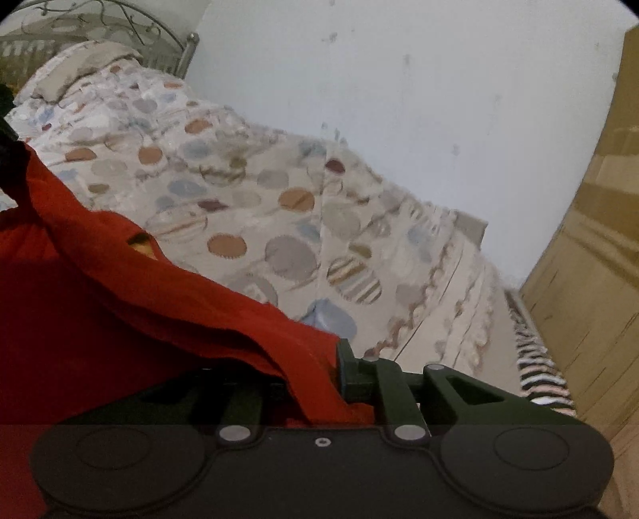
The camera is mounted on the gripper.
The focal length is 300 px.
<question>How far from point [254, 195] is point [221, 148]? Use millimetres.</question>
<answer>Roughly 156mm in a straight line.</answer>
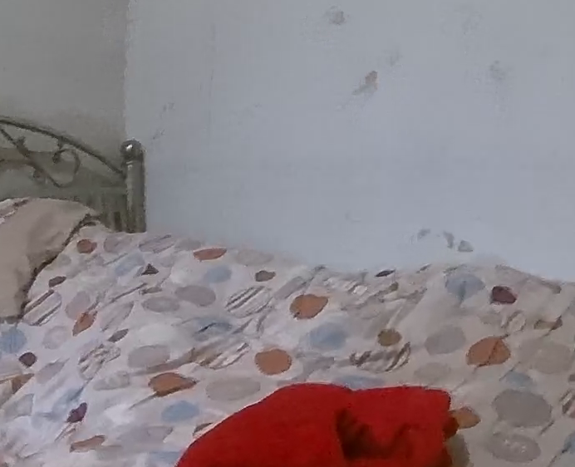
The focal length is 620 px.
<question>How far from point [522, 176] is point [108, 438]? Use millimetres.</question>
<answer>Roughly 1375mm in a straight line.</answer>
